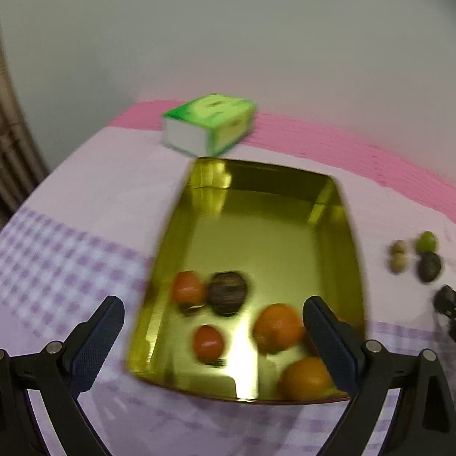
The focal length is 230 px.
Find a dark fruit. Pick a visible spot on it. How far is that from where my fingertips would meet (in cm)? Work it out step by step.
Where the fingertips would meet: pixel (213, 292), depth ≈ 13.1 cm
Dark fruit: pixel (227, 293), depth ≈ 18.5 cm
Forward = object depth - fingertip depth = 18.5 - 13.1 = 5.4 cm
Right of the fingertips ≈ 1.2 cm
Down from the fingertips ≈ 1.5 cm
Straight-line distance = √(forward² + right² + down²) = √(5.4² + 1.2² + 1.5²) = 5.7 cm
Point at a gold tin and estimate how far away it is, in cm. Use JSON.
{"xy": [264, 219], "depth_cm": 26.1}
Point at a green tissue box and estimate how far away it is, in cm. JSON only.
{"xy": [210, 123], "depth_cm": 28.9}
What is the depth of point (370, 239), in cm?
24.5
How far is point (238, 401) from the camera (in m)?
0.113
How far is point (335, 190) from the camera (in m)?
0.238
